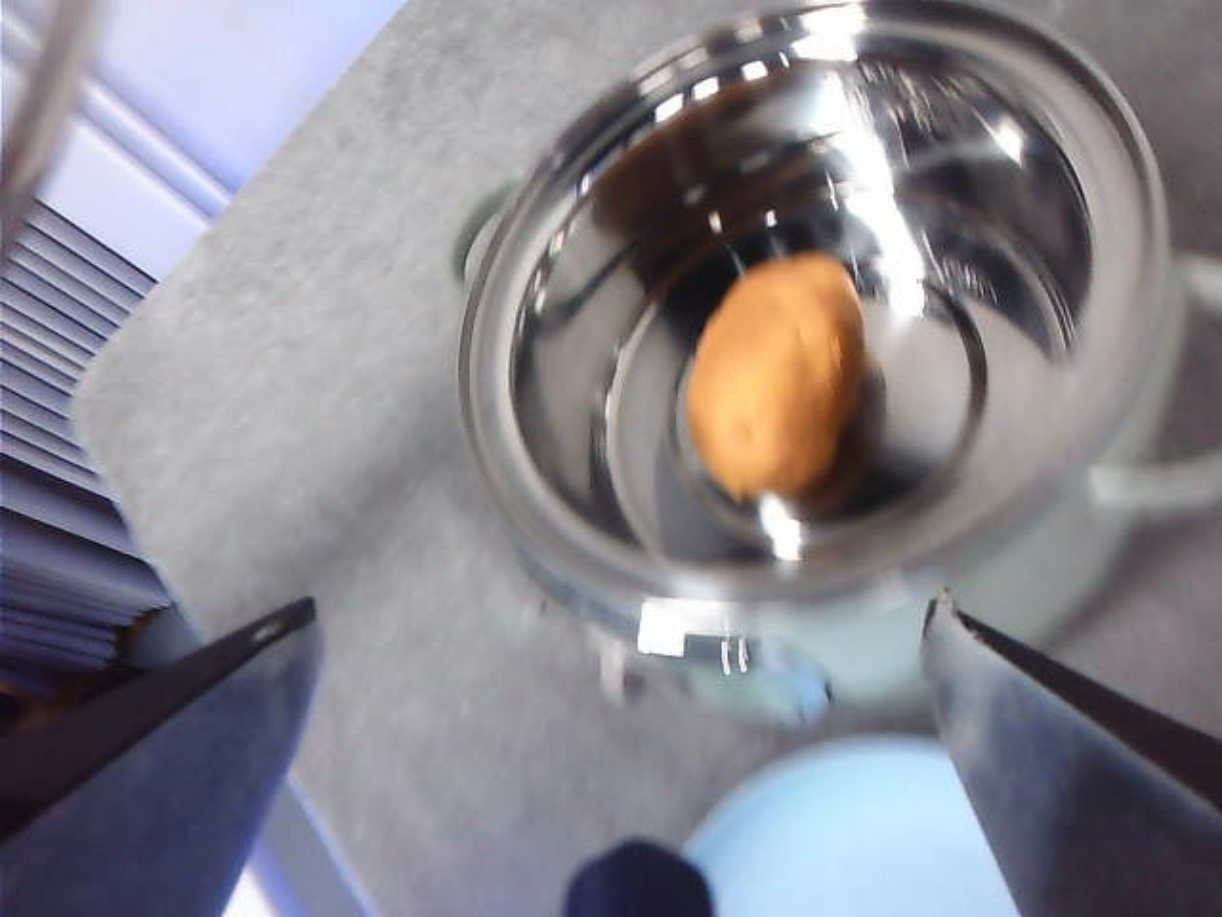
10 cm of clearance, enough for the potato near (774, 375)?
Yes.
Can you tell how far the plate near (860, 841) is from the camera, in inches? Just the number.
12.6
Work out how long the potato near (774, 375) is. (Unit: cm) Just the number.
9.7
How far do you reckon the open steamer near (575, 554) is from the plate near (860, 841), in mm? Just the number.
158
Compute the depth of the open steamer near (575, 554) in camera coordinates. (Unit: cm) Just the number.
27.4
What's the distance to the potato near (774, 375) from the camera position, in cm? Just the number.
30.4
